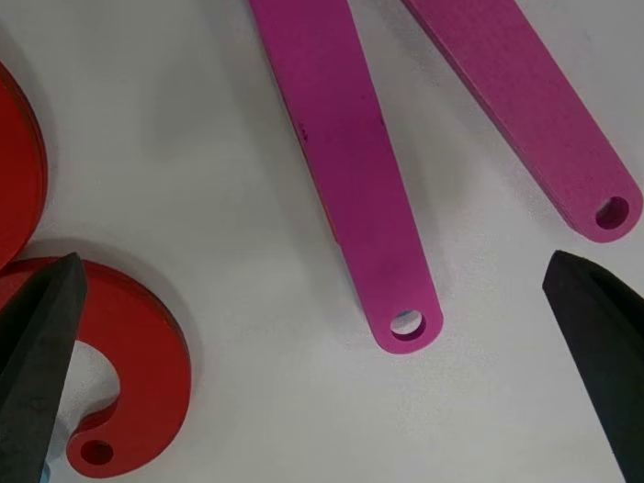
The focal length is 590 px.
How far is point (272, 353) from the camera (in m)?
0.176
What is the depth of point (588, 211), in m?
0.156
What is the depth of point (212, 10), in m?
0.136
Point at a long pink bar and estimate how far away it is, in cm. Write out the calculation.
Pixel: (459, 3)
Edge pixels: (488, 113), (556, 63)
Apparent size = sqrt((556 - 488)^2 + (113 - 63)^2) = 84 px
True size: about 1.9 cm
Depth = focal length * true size / apparent size = 590 * 1.9 / 84 = 13.3 cm
